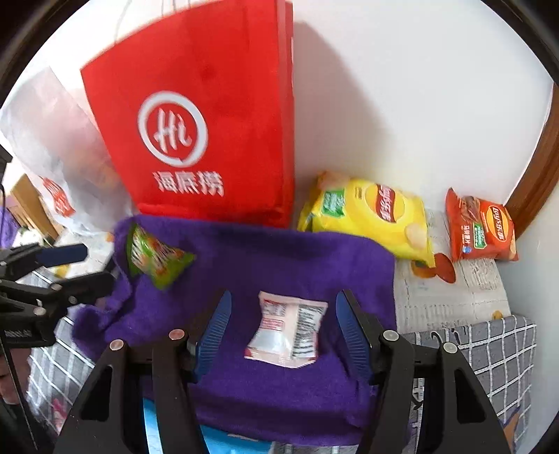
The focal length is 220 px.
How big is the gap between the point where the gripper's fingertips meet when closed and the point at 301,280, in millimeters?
104

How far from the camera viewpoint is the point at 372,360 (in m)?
0.06

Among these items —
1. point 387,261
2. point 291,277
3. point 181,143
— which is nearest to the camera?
point 181,143

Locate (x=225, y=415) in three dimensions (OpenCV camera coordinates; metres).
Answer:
(-0.048, 0.147, 0.127)

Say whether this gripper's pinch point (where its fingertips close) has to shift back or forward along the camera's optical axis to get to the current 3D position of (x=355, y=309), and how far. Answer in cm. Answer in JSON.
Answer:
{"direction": "back", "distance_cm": 4.0}

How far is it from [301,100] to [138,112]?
7.44 inches

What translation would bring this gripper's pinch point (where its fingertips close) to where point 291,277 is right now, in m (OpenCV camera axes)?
(0.007, 0.007, 0.105)

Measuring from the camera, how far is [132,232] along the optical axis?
7.97 inches

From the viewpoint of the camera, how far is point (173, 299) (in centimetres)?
21.6

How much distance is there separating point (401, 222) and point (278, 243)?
0.525 ft

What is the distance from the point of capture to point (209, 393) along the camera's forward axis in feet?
0.50

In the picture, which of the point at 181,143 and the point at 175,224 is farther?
the point at 175,224

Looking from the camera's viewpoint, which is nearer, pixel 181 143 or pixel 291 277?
pixel 181 143

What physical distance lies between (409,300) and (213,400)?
0.23 meters

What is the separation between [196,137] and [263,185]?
0.08m

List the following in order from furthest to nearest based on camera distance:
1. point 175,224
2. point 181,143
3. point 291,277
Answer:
point 175,224, point 291,277, point 181,143

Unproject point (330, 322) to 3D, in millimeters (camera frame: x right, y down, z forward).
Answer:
(46, 84, 196)

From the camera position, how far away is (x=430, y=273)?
0.784ft

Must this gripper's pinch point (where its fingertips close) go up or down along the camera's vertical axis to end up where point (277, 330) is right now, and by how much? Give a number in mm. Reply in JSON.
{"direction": "down", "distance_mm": 45}

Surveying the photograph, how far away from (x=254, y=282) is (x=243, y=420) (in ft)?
0.48

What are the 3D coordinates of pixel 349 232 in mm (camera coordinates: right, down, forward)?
(76, -6, 240)

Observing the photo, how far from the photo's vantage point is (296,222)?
0.27m

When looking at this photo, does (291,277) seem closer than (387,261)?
No

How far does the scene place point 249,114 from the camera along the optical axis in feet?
0.49

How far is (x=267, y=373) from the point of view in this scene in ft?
0.55

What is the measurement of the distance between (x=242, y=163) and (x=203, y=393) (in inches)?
8.64

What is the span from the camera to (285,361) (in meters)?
0.17
